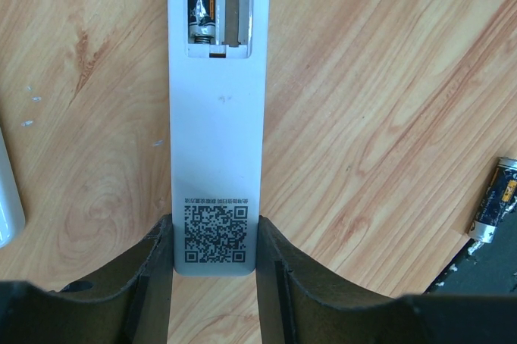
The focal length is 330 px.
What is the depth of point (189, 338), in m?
0.171
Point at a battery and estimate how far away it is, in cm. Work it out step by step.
Location: (509, 170)
Opposite edges: (478, 240), (514, 159)
Apparent size = sqrt((514 - 478)^2 + (240 - 159)^2) = 89 px
True size ≈ 4.2 cm
Distance from the camera = focal length * true size / apparent size = 330 * 4.2 / 89 = 15.6 cm
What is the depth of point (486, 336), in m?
0.032
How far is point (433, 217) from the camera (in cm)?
16.5
